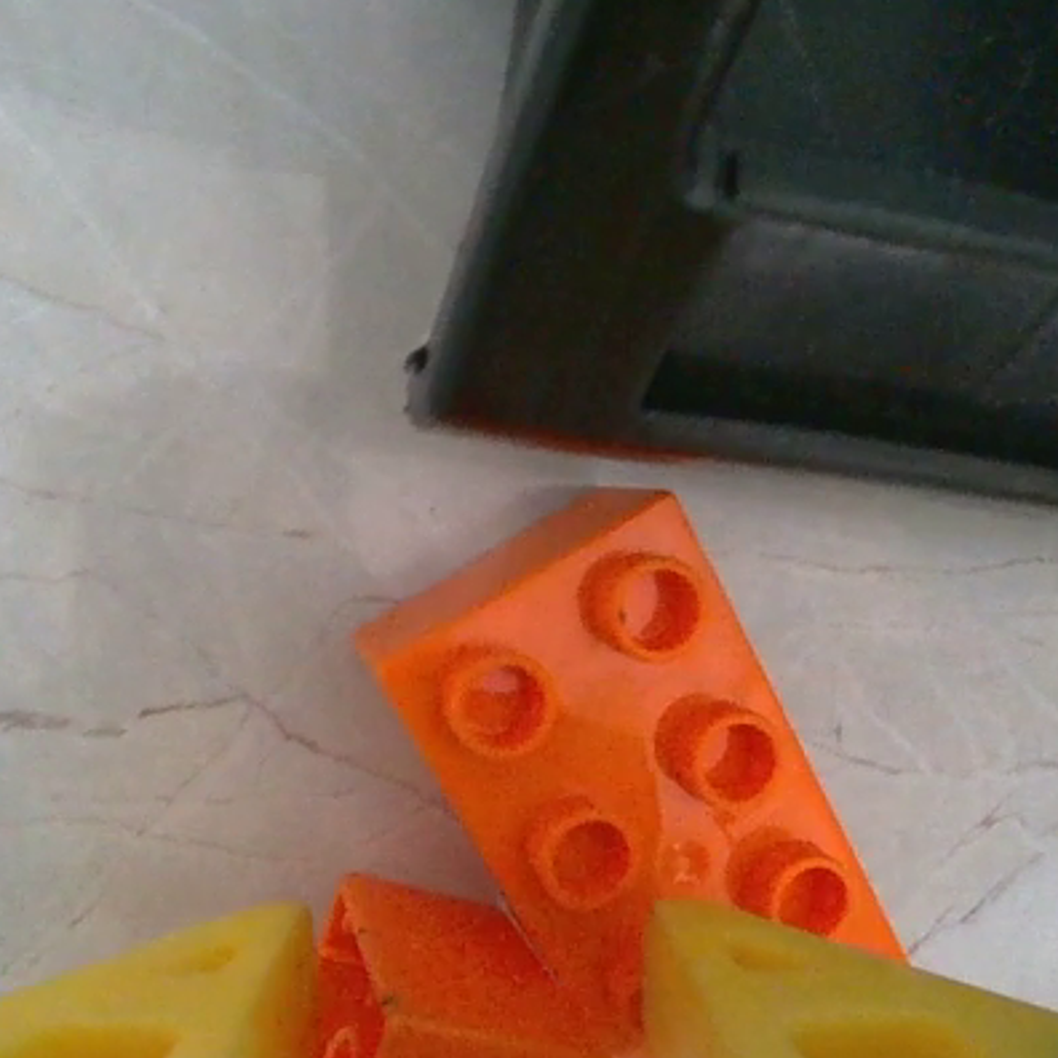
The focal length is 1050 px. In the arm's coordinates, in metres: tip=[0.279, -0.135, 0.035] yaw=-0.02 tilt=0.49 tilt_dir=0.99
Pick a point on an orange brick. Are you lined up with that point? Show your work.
Orange brick: pixel (575, 679)
Going straight down, the gripper lands at: (477, 958)
Offset right in the picture ≈ 0.010 m
Offset up in the picture ≈ 0.024 m
Picture right, in the arm's axes = (cos(yaw), sin(yaw)) = (cos(-0.02), sin(-0.02)) = (1.000, -0.020)
Picture up, in the arm's axes = (-sin(yaw), cos(yaw)) = (0.020, 1.000)
Move = offset right × picture right + offset up × picture up = 0.010 × (1.000, -0.020) + 0.024 × (0.020, 1.000) = (0.010, 0.024) m
Goal = tip + move = (0.279, -0.135) + (0.010, 0.024) = (0.289, -0.111) m
Distance to move = √(0.010² + 0.024²) = 0.026 m
Lined up (within 0.02 m)? 0.026 ≥ 0.02, so no
